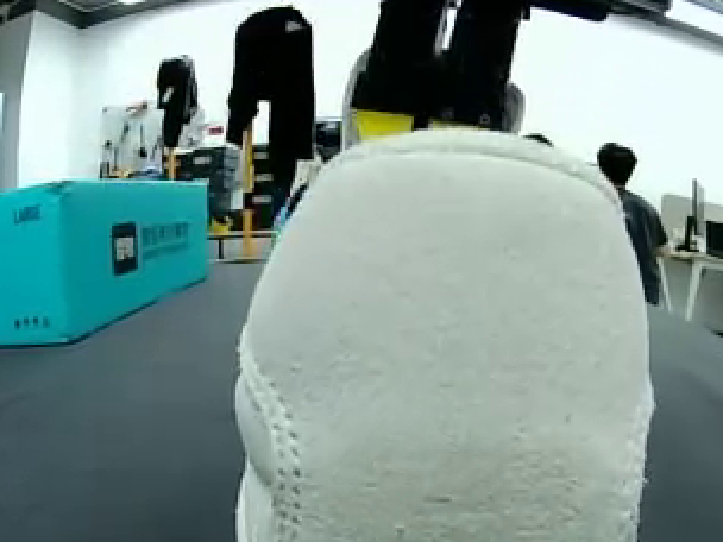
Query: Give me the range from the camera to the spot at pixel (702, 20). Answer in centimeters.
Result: Seen from the camera, the spot at pixel (702, 20) lies at a depth of 260 cm.
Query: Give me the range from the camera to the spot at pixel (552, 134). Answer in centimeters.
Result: Seen from the camera, the spot at pixel (552, 134) lies at a depth of 310 cm.
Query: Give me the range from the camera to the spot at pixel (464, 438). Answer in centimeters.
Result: Seen from the camera, the spot at pixel (464, 438) lies at a depth of 6 cm.
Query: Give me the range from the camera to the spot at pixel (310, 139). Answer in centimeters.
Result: Seen from the camera, the spot at pixel (310, 139) lies at a depth of 238 cm.
